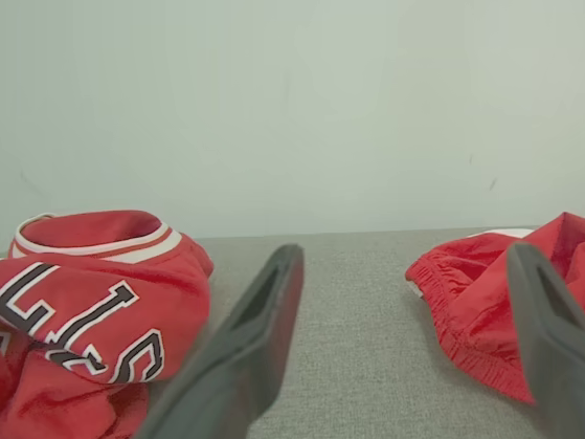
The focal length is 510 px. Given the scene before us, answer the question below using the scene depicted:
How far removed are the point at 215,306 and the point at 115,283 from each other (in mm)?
113

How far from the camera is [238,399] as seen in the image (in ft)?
0.268

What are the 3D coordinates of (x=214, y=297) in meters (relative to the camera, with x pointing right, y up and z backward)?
(-0.058, -0.062, -0.420)

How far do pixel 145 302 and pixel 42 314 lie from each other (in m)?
0.052

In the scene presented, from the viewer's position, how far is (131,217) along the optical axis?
0.354 meters

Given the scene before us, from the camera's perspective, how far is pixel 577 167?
0.653 m

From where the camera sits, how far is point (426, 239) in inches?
19.44

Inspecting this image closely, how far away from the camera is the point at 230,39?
0.649m

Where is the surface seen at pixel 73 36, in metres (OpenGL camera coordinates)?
(-0.246, 0.212, -0.665)

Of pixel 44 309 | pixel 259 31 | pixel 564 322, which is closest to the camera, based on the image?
pixel 564 322

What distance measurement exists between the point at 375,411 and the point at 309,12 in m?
0.498

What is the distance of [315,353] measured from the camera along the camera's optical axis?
1.093ft

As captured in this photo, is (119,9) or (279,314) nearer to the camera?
(279,314)

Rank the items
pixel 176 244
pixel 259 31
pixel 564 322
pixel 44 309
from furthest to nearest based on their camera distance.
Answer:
pixel 259 31 → pixel 176 244 → pixel 44 309 → pixel 564 322

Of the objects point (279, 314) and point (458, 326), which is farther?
point (458, 326)

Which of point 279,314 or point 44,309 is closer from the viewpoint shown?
point 279,314

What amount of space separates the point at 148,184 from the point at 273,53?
234mm

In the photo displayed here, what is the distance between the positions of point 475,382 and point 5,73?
2.141 ft

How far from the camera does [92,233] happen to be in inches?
13.19

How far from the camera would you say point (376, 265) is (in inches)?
17.44

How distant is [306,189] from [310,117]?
94 millimetres

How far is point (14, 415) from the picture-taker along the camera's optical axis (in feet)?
0.823

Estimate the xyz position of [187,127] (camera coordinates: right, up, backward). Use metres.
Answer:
(-0.123, 0.114, -0.687)
